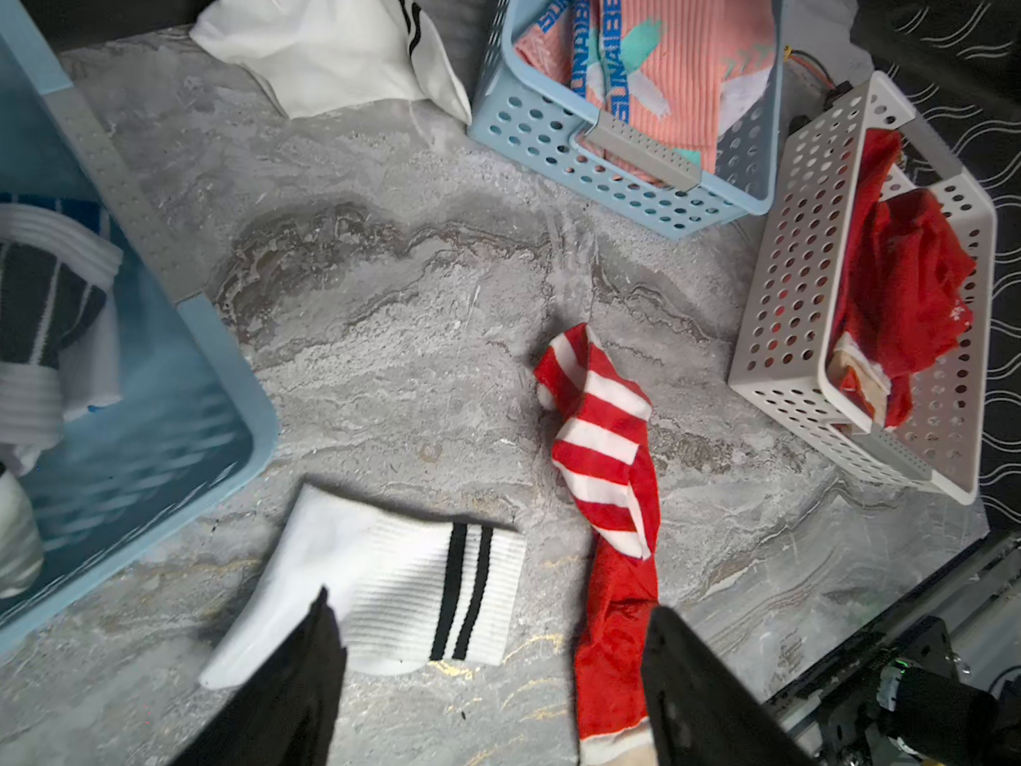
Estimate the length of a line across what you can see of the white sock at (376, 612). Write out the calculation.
True size ≈ 14.2 cm
Edges: (258, 586), (505, 642)
Size in pixels = √((505 − 258)² + (642 − 586)²) = 253 px
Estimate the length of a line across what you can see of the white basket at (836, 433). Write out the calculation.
True size ≈ 22.5 cm
Edges: (761, 250), (990, 304)
Size in pixels = √((990 − 761)² + (304 − 250)²) = 235 px
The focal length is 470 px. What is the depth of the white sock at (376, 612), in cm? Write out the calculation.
Distance from the camera = focal length × true size ÷ size in pixels = 470 × 14.2 ÷ 253 = 26.4 cm
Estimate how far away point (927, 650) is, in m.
0.445
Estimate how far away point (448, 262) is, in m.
0.308
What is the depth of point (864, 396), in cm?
36.9
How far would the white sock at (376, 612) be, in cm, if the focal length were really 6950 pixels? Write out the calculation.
Distance from the camera = focal length × true size ÷ size in pixels = 6950 × 14.2 ÷ 253 = 390.1 cm
